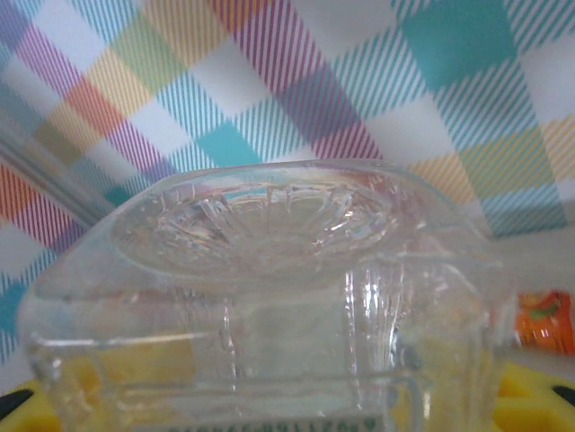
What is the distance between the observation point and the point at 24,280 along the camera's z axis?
28.49 inches

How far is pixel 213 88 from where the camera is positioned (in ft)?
1.607

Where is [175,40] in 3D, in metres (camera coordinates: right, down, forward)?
(-0.139, -0.229, 0.454)

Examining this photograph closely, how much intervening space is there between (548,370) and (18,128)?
942mm

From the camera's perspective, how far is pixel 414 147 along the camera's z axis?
457 millimetres

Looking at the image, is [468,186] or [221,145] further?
[221,145]

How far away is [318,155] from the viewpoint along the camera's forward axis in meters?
0.518

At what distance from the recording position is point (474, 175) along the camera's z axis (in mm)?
458

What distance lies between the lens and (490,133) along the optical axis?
0.412m

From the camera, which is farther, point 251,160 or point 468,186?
point 251,160

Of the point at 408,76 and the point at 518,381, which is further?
the point at 408,76

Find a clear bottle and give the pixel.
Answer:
(269, 269)

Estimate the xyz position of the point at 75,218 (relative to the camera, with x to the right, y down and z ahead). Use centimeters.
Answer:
(-48.9, 0.2, 82.3)

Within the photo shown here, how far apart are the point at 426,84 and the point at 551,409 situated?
0.402 meters

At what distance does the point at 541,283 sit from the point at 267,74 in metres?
0.430

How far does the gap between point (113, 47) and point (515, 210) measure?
599mm

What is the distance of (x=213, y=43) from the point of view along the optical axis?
441 millimetres

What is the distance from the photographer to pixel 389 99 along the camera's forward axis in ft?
1.384
